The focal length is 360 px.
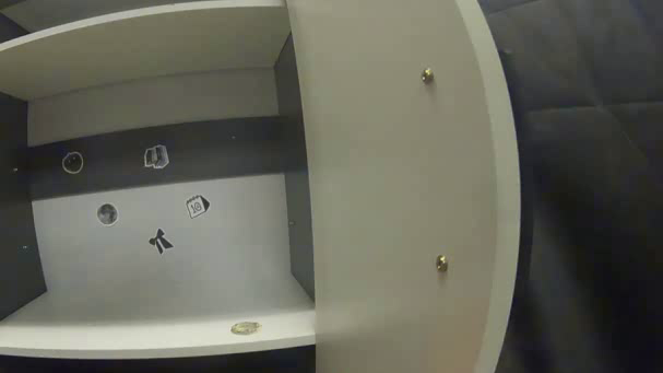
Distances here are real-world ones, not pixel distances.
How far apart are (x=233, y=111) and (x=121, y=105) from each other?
21.0cm

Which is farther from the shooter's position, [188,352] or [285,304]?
[285,304]

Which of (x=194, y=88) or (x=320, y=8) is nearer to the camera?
(x=320, y=8)

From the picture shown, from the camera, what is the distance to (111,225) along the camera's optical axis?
53.0cm

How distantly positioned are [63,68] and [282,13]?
346 millimetres

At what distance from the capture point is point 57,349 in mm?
256

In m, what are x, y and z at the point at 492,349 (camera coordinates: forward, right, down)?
(0.133, 0.079, 0.078)

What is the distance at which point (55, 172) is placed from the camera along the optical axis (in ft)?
1.641

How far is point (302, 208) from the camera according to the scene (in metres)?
0.508

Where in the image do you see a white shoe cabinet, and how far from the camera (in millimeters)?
(146, 335), 319 millimeters

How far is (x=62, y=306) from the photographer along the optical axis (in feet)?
1.298

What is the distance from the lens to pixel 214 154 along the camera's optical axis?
1.950ft

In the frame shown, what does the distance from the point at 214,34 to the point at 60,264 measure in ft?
1.759

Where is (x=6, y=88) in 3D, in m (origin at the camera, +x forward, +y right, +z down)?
(0.376, -0.516, -0.229)

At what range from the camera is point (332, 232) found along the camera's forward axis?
0.308 meters

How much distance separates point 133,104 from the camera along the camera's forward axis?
1.823 ft

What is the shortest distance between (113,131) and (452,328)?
0.627m

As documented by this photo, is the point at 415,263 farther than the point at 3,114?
No
